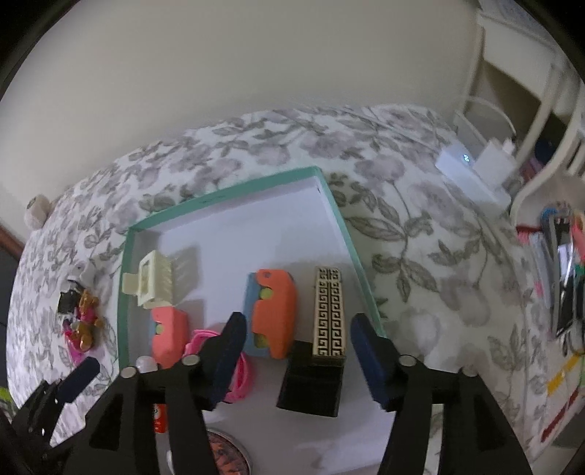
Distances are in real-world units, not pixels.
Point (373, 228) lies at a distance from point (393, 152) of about 13.5cm.
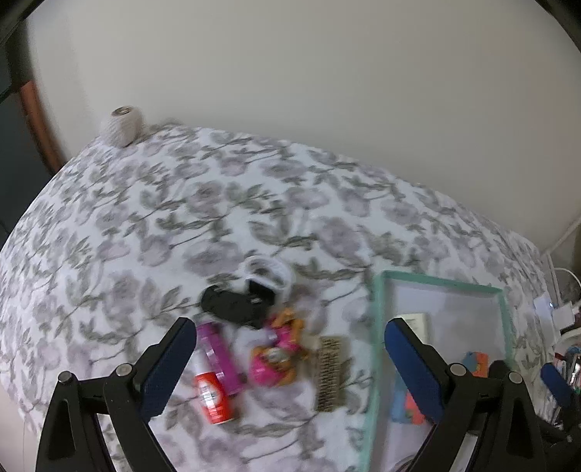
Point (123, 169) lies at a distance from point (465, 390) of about 55.9cm.
